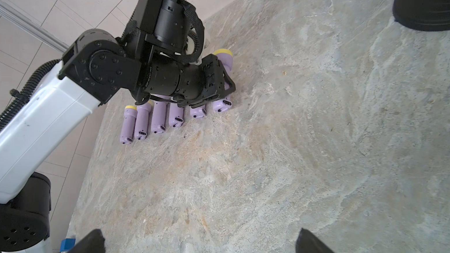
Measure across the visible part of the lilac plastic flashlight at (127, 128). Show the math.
Actual size: about 12.0 cm
Edges: (125, 143), (131, 105)
Size in pixels = sqrt((131 - 125)^2 + (143 - 105)^2) = 38 px
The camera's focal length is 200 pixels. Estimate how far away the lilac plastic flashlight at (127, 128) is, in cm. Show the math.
Depth = focal length * actual size / size in pixels = 200 * 12.0 / 38 = 63.2 cm
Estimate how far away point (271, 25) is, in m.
0.454
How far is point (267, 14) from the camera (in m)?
0.478
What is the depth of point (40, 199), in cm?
29.0
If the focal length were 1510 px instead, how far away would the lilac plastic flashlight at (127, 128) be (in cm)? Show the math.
Depth = focal length * actual size / size in pixels = 1510 * 12.0 / 38 = 476.8 cm
